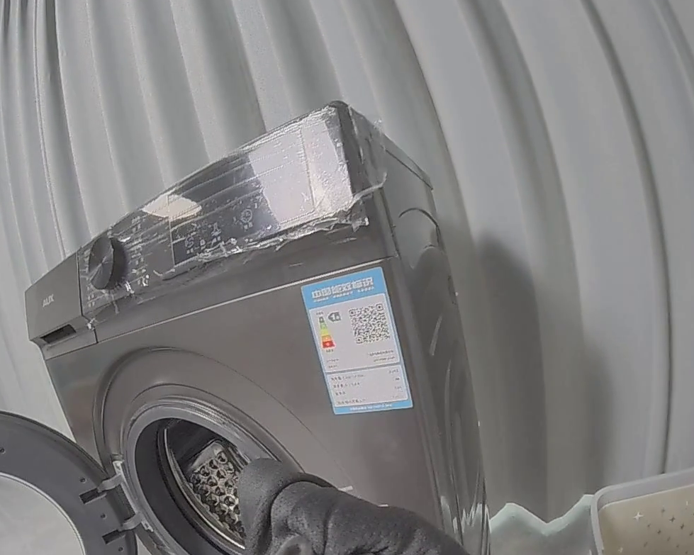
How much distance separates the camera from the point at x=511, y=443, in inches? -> About 31.4 inches from the camera.
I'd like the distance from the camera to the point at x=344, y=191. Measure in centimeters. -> That's 26.0 centimeters.
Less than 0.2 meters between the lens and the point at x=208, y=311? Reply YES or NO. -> NO.
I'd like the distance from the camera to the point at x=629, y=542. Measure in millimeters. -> About 381 millimeters.
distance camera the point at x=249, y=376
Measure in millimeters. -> I'd estimate 323 millimeters.
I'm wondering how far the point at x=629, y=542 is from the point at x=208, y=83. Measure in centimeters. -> About 128.9 centimeters, straight-line.
